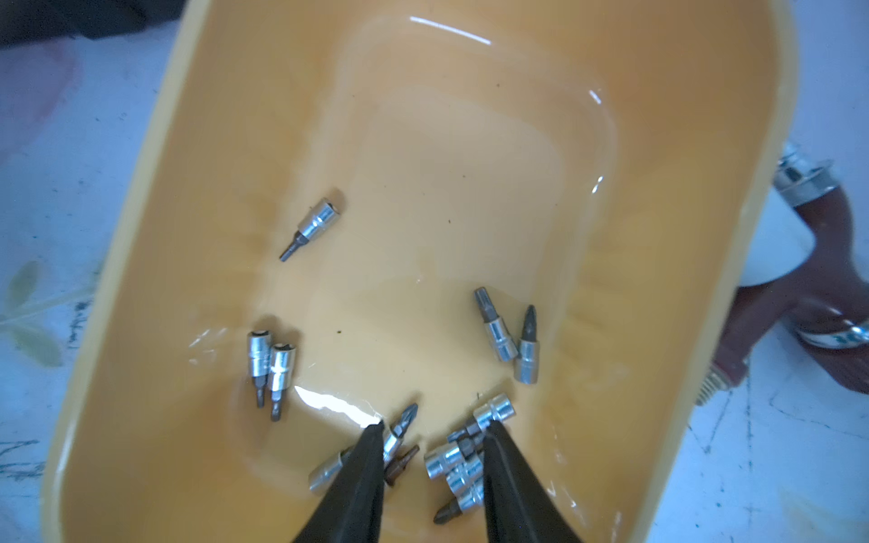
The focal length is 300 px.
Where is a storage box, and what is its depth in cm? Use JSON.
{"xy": [140, 244], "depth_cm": 8.5}
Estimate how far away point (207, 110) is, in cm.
9.1
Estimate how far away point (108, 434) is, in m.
0.09
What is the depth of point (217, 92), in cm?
9.2
